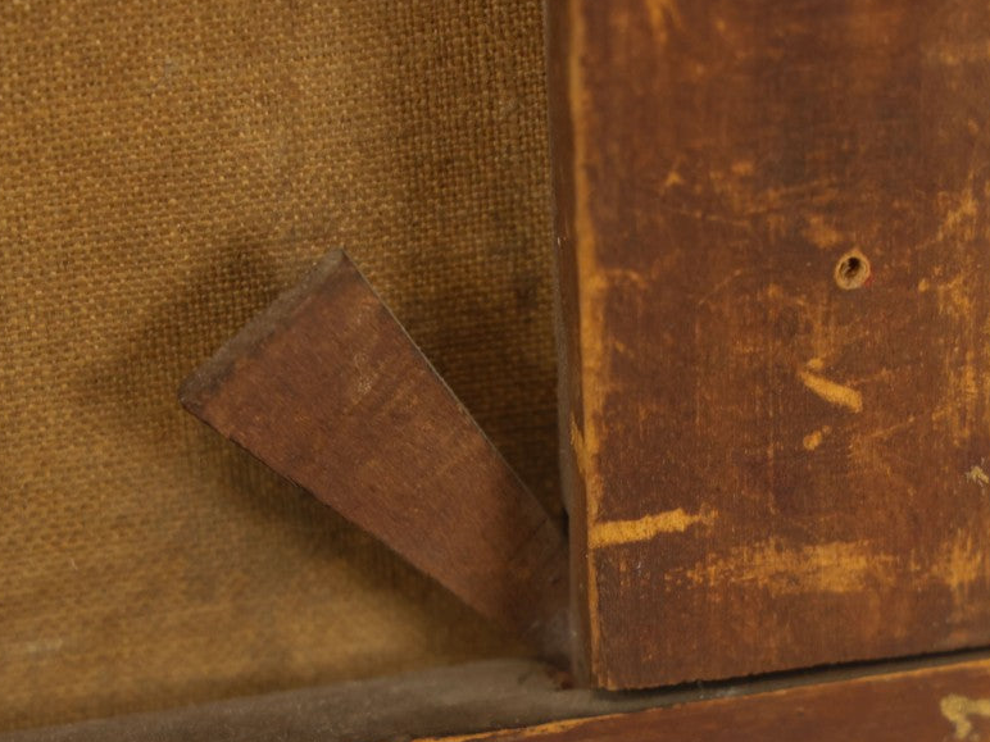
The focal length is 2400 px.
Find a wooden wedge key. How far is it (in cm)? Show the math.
Position in the image: (386, 447)
Endpoints: (253, 321), (566, 620)
Apparent size = sqrt((566 - 253)**2 + (620 - 321)**2) = 433 px
Actual size ~ 3.4 cm
Depth = focal length * actual size / apparent size = 2400 * 3.4 / 433 = 18.8 cm
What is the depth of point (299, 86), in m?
0.189
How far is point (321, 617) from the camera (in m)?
0.202
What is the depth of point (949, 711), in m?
0.193
